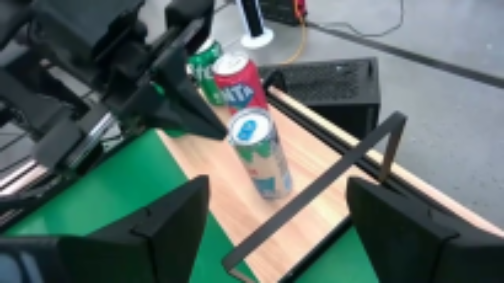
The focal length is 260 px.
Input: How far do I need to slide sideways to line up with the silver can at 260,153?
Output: 0.5 centimeters to the left
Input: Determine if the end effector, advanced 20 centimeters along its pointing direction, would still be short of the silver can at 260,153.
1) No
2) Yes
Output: 1
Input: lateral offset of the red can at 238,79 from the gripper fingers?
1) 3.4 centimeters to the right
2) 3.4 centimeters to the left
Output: 2
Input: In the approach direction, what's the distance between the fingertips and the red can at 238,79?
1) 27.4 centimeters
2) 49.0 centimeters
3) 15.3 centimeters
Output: 1
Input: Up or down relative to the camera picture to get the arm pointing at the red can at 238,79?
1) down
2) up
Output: 2
